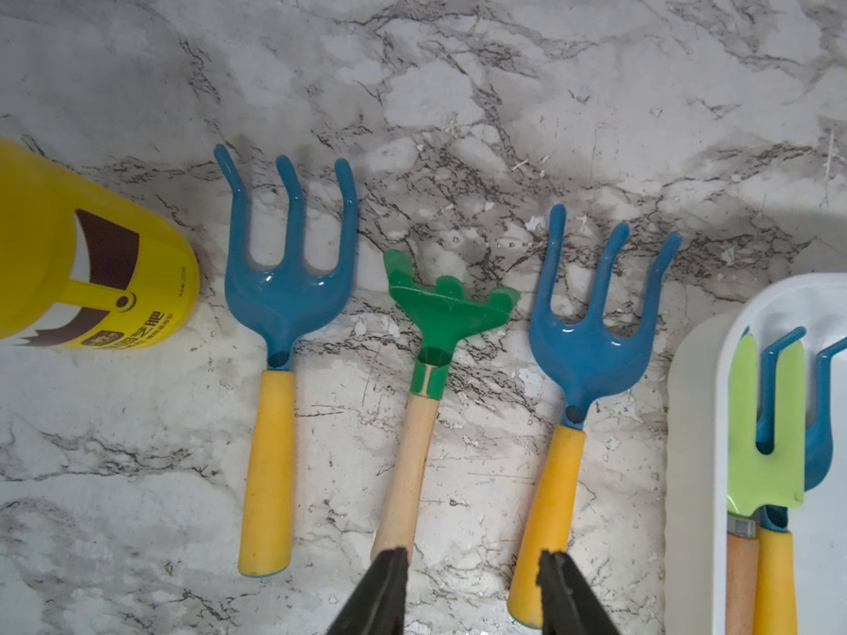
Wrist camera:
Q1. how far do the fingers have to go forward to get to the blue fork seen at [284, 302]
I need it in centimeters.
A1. 14.5 centimeters or so.

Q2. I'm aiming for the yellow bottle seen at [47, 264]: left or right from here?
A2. I'd say left.

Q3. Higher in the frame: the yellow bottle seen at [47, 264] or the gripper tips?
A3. The yellow bottle seen at [47, 264] is higher in the frame.

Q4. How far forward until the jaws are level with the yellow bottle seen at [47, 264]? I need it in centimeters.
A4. The yellow bottle seen at [47, 264]: 7.4 centimeters.

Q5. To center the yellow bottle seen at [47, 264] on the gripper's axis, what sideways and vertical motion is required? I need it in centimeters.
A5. It's 15.2 centimeters to the left and 5.1 centimeters up.

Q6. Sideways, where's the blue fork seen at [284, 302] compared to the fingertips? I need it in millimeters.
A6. 106 millimeters to the left, roughly.

